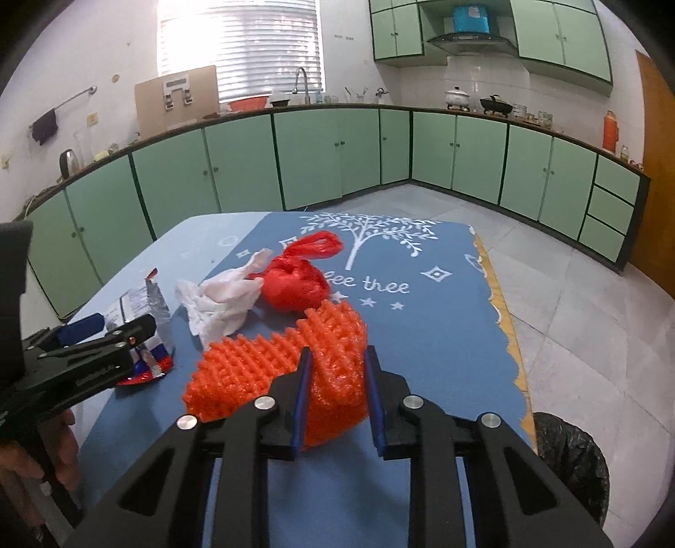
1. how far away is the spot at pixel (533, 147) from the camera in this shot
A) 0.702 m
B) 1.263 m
B) 1.263 m
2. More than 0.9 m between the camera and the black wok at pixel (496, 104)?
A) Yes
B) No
A) Yes
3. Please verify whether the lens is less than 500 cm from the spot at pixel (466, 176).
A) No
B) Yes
B) Yes
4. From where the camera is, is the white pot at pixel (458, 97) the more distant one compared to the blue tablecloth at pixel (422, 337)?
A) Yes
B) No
A) Yes
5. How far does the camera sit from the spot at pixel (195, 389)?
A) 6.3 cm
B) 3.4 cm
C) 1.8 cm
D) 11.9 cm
D) 11.9 cm
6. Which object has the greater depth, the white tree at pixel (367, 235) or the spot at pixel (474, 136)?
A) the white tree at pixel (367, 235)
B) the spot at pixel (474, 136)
B) the spot at pixel (474, 136)
